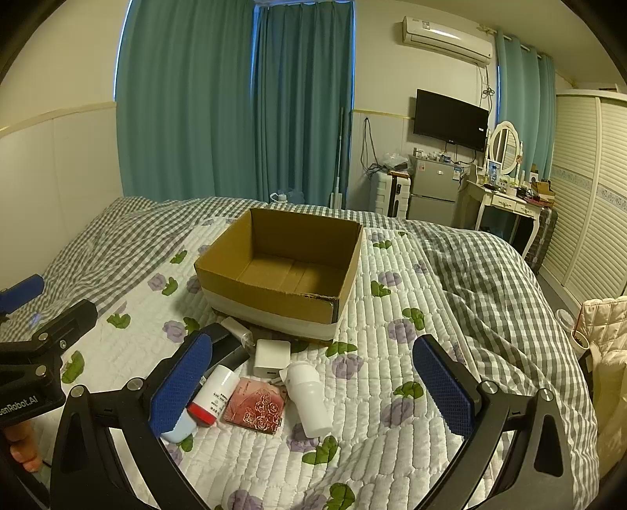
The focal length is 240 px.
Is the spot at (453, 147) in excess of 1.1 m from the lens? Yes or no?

yes

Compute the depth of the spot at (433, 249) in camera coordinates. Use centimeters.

The spot at (433, 249) sits about 47.6 cm away.

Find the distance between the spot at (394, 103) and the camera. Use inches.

68.5 in.

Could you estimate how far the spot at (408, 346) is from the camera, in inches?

Approximately 12.2 in.

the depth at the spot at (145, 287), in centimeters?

Roughly 35.4 cm.

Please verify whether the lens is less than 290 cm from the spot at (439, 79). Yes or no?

yes

